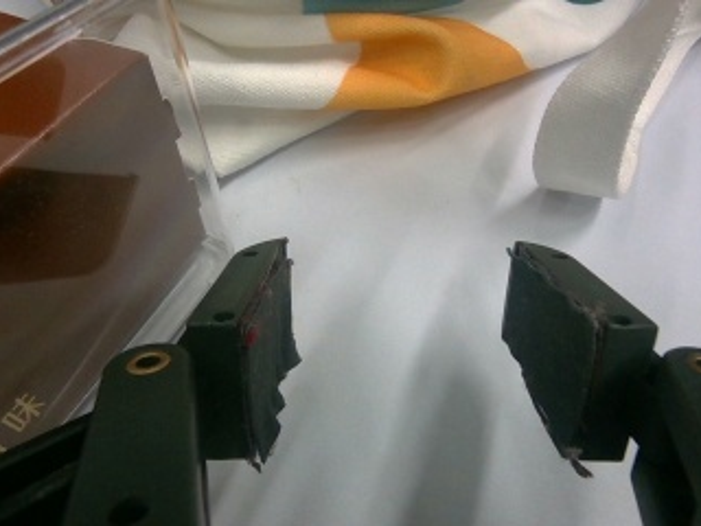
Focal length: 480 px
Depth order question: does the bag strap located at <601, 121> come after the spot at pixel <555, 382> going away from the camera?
Yes

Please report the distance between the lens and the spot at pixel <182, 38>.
Approx. 0.143 m

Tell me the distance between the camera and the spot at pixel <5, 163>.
Approx. 0.070 m

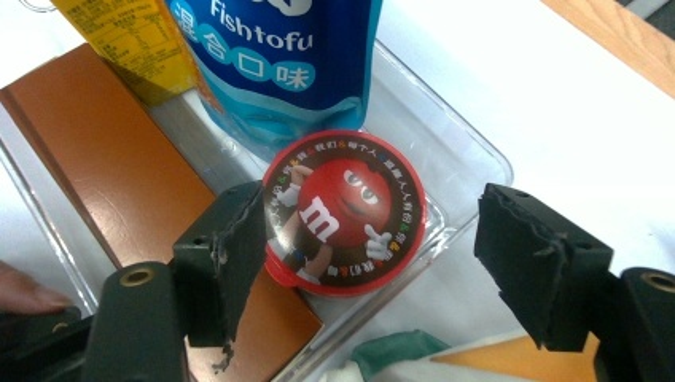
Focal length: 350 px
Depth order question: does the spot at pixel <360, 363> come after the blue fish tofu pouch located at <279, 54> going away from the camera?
Yes

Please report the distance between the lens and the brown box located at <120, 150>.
Approx. 0.156 m

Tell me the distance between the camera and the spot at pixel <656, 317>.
Approx. 0.054 m

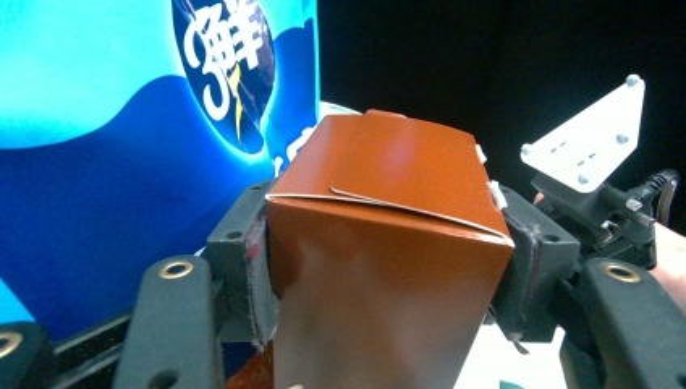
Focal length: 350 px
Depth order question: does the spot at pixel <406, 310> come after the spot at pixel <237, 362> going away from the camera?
No

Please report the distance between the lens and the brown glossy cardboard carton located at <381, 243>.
Approx. 0.077 m

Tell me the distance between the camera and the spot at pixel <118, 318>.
Approx. 0.066 m

